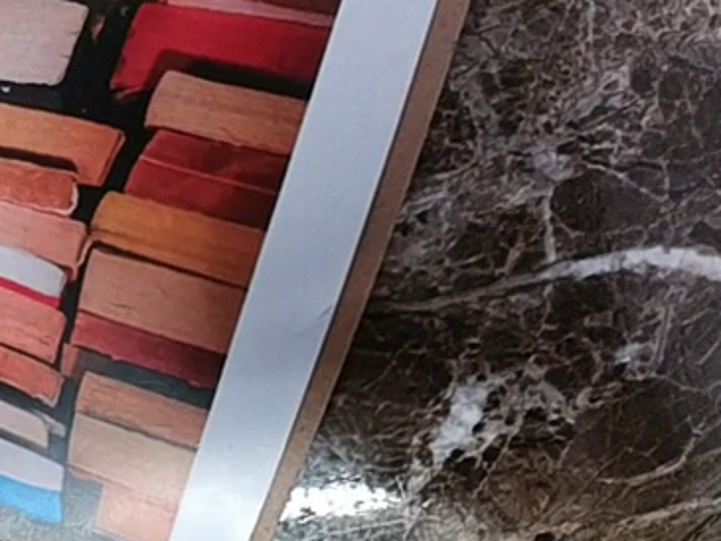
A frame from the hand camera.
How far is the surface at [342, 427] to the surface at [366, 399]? approx. 0.008 m
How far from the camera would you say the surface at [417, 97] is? approx. 0.121 m
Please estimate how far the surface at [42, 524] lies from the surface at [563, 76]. approx. 0.149 m
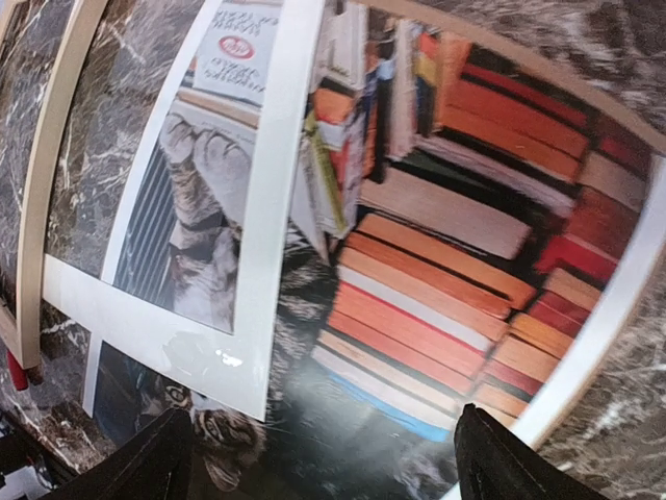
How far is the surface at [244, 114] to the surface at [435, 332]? approx. 0.151 m
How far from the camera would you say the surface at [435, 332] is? approx. 0.157 m
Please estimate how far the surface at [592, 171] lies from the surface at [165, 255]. approx. 0.241 m
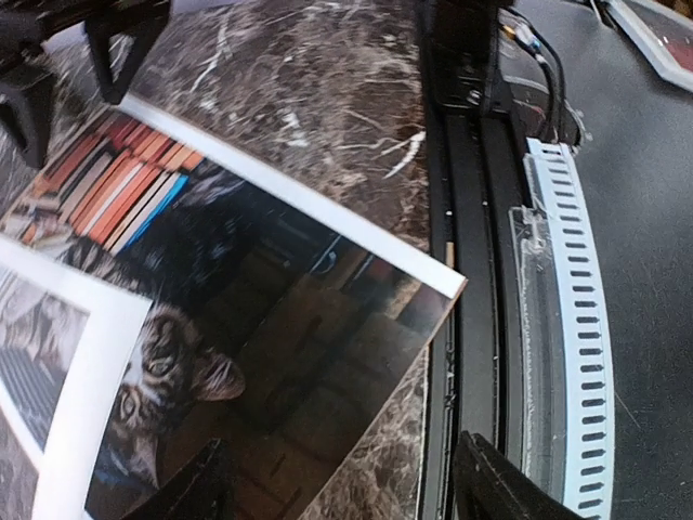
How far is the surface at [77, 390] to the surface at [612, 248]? approx. 0.400 m
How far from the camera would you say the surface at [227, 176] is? approx. 0.272 m
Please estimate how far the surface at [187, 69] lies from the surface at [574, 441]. approx. 0.472 m
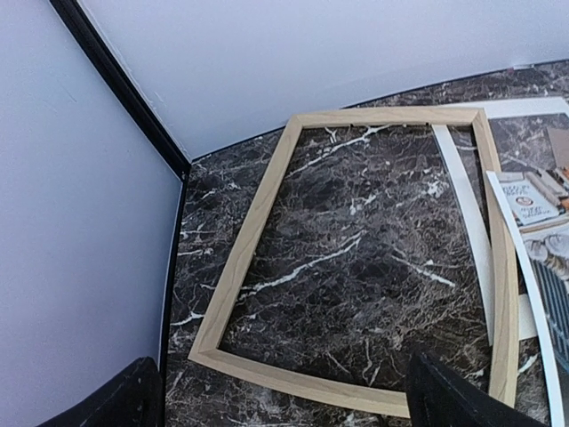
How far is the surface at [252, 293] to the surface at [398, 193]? approx. 0.236 m
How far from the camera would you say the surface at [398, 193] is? approx. 0.393 m
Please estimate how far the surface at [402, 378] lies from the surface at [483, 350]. approx. 0.090 m
